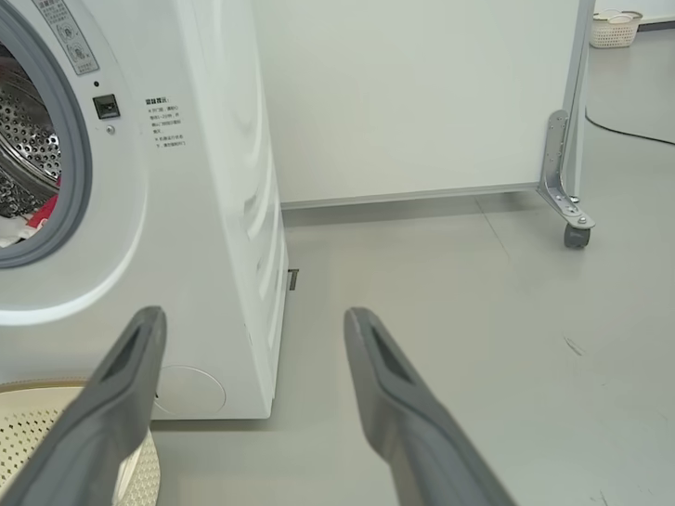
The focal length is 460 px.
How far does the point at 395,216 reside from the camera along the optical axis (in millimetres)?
1285

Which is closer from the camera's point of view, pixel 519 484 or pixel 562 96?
pixel 519 484

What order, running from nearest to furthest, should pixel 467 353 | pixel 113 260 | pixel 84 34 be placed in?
pixel 84 34, pixel 113 260, pixel 467 353

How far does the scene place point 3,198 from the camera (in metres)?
0.59

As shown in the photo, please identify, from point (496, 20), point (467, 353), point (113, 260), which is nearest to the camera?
point (113, 260)

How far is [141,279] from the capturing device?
0.51 m

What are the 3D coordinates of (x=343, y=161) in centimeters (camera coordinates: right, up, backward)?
(0.8, 21.1, -112.4)

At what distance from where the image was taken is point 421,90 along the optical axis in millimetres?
1055

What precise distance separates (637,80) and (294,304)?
6.237ft

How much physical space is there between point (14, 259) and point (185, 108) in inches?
11.91

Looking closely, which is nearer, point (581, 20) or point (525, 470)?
point (525, 470)

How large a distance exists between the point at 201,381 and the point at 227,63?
1.325 ft

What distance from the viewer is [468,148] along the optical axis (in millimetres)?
1133

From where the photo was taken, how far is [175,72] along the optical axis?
41.1 centimetres

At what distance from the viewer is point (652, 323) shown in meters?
0.87

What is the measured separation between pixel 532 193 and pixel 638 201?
0.734 feet

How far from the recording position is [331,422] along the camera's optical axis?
68.4cm

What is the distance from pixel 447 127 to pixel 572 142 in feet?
0.90

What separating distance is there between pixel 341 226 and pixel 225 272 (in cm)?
75.8

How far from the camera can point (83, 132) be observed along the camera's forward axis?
1.459 feet

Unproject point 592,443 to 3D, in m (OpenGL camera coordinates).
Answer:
(0.332, -0.252, -0.653)

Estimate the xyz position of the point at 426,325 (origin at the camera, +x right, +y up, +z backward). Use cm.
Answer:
(15.8, -13.2, -88.3)

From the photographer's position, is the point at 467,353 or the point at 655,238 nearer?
the point at 467,353
